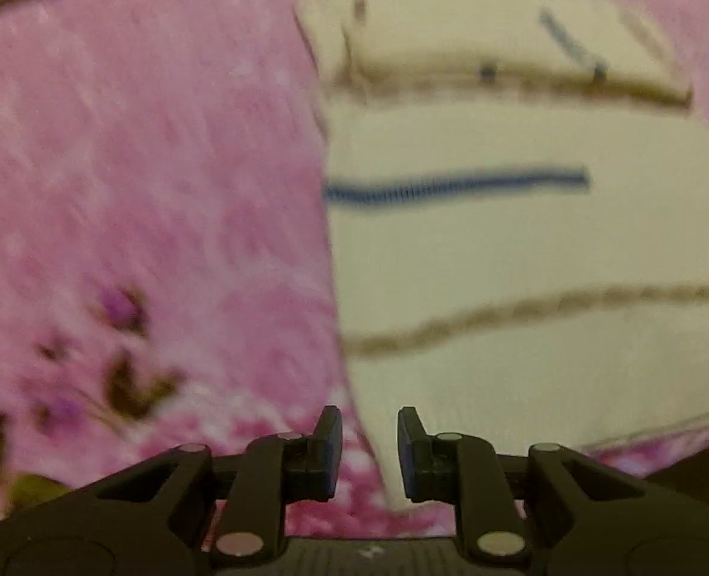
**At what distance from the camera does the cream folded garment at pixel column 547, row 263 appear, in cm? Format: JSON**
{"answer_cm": 31.3}

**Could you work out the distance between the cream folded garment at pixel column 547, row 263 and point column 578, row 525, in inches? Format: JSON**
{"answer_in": 11.1}

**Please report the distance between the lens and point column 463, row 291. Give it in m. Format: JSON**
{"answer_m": 0.308}

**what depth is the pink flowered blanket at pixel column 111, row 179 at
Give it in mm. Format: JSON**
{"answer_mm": 375}

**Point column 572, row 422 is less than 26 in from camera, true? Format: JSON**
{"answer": true}

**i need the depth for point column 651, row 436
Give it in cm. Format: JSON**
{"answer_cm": 27.0}

